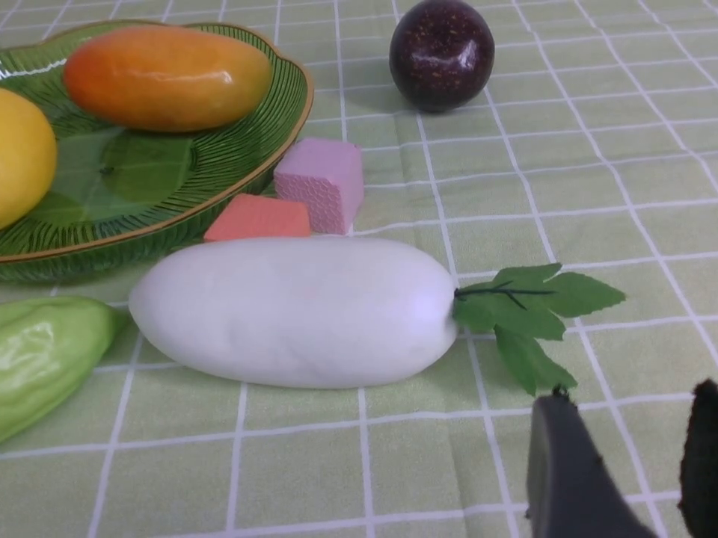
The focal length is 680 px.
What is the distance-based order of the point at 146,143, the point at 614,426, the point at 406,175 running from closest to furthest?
the point at 614,426, the point at 406,175, the point at 146,143

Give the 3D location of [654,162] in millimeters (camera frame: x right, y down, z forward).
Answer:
(161, -58, 372)

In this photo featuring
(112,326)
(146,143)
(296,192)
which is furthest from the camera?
(146,143)

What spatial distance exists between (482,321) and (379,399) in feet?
0.181

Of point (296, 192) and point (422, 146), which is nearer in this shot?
point (296, 192)

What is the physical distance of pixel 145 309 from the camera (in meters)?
0.261

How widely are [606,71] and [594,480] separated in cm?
42.2

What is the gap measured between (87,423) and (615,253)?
24.4cm

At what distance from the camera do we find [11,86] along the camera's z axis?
441mm

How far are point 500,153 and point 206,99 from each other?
0.557 feet

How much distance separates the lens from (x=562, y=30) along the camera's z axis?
19.62 inches

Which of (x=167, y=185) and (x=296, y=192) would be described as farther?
(x=167, y=185)

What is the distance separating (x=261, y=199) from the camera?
31.6 centimetres

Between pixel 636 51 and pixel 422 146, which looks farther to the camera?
pixel 636 51

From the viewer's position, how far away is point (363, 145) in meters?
0.406

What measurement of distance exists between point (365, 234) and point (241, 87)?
12.2 centimetres

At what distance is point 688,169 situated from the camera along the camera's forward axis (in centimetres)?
36.5

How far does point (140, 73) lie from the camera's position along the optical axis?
38.1 centimetres

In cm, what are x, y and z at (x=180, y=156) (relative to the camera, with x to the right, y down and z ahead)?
(-10.7, -6.7, 40.9)

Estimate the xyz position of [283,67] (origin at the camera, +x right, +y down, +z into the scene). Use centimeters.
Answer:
(-4.4, -11.9, 40.5)

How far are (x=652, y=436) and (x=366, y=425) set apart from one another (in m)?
0.105

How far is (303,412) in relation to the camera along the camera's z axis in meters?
0.266

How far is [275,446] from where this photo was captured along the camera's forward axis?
255mm
